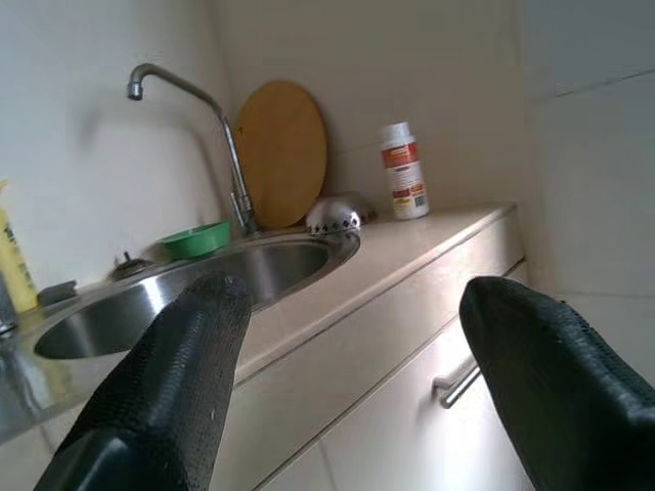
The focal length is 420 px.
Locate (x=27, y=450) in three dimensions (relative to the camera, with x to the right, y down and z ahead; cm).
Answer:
(-16.5, 11.1, 22.4)

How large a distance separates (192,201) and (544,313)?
2.795 feet

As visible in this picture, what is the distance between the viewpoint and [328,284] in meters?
0.39

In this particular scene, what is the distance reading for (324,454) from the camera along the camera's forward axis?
12.49 inches

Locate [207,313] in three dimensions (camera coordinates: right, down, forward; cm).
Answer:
(-2.3, 1.2, 7.7)

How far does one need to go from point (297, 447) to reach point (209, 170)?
0.70 m

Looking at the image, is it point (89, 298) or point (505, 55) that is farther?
point (89, 298)

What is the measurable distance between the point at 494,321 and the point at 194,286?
0.06m

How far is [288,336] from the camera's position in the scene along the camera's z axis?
29.7 cm

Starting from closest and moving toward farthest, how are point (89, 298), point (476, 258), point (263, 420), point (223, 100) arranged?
point (263, 420), point (476, 258), point (89, 298), point (223, 100)

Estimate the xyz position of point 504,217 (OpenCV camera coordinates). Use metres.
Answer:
(0.220, -0.037, 0.533)

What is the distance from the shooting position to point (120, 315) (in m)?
0.63

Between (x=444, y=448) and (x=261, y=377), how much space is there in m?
0.26

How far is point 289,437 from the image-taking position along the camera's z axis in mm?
293

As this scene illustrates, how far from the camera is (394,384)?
0.38m

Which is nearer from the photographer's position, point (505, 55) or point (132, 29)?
point (505, 55)

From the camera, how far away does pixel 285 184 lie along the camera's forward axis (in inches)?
32.03

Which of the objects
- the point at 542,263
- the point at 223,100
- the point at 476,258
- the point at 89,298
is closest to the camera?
the point at 476,258

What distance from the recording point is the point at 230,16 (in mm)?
837

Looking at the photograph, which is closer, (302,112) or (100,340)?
(100,340)

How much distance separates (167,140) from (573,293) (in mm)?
749

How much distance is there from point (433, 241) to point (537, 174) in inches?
7.48

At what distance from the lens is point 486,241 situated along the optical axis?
49.7 cm
